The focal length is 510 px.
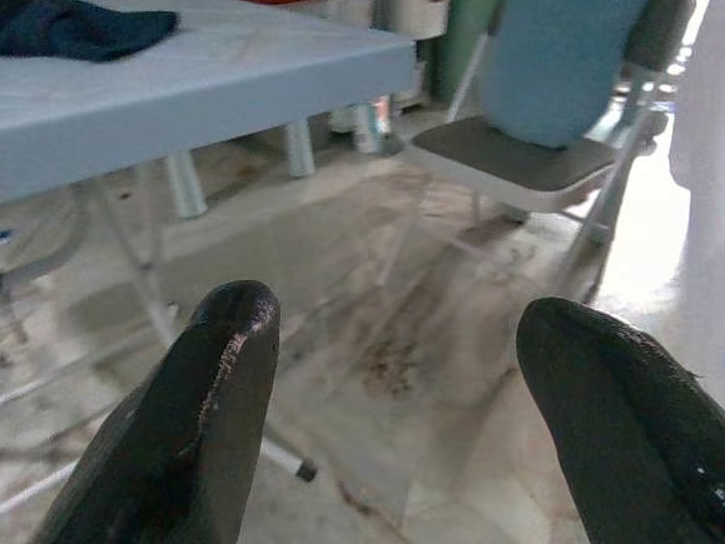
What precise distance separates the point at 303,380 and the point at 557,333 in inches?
36.99

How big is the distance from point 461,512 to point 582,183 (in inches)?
23.44

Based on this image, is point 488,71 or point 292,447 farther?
point 488,71

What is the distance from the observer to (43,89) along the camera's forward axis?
33.3 cm

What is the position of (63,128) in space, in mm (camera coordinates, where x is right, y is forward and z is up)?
(-169, 292, 81)

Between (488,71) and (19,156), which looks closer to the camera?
(19,156)

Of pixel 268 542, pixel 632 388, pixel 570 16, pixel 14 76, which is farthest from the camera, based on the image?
pixel 570 16

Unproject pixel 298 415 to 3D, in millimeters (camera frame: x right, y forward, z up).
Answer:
(-117, 934, -264)

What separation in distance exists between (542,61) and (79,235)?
2.845ft

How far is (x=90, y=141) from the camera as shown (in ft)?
0.986

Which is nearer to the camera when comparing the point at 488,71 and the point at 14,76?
the point at 14,76

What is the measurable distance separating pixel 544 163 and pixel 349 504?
0.690 metres

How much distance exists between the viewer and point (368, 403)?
3.130ft

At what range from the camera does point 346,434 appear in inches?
35.57

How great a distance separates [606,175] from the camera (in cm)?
94.9

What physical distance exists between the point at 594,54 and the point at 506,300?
541 millimetres

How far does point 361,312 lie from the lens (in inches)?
45.37

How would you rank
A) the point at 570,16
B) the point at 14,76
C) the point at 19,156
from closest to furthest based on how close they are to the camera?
the point at 19,156, the point at 14,76, the point at 570,16

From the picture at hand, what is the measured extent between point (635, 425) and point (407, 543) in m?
0.819

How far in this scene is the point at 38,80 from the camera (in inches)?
13.67

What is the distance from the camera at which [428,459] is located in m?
0.869

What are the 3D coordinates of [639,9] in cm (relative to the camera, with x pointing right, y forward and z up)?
(48.7, 89.2, 46.3)

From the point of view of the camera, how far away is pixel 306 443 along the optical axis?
0.892m
